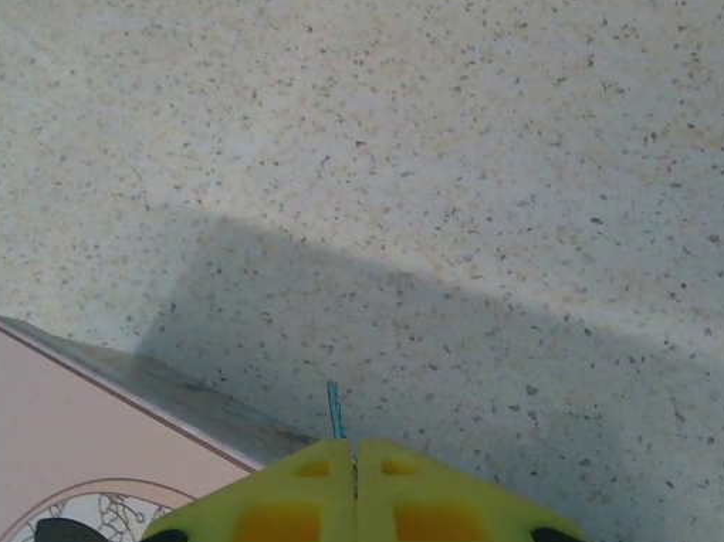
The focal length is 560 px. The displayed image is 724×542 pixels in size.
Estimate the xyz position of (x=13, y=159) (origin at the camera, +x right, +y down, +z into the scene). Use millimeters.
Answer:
(-225, -72, 349)

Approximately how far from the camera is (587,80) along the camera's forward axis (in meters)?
0.234

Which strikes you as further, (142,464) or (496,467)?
(496,467)

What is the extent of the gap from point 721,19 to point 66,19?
38.9 cm

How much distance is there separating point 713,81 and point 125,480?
24.8 cm

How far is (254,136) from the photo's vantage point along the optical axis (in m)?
0.286

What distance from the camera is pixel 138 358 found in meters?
0.235

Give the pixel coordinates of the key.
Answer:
(334, 409)

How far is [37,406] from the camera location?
16.6 centimetres

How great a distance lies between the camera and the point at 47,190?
32.9 centimetres

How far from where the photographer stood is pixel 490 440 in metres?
0.206

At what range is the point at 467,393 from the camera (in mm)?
213

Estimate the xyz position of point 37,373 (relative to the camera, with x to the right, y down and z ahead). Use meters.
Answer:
(-0.100, 0.032, 0.169)

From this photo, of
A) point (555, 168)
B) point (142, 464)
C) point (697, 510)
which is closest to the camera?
point (142, 464)

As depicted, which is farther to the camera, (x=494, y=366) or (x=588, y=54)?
(x=588, y=54)

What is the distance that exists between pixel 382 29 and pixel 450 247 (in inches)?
4.90

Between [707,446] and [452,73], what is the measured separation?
18.1 cm

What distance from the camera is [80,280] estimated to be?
0.977 feet
